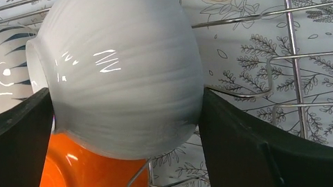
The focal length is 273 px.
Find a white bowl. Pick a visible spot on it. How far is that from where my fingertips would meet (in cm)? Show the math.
Where the fingertips would meet: pixel (127, 94), depth ~ 14.9 cm
White bowl: pixel (123, 70), depth ~ 11.9 cm
Ahead = object depth - fingertip depth = 11.9 - 14.9 = -3.0 cm
Right of the fingertips ~ -0.2 cm
Down from the fingertips ~ -1.4 cm
Total distance = sqrt(ahead**2 + right**2 + down**2) = sqrt((-3.0)**2 + (-0.2)**2 + (-1.4)**2) = 3.3 cm
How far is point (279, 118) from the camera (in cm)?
19.7
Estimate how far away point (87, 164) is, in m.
0.187
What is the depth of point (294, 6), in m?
0.193
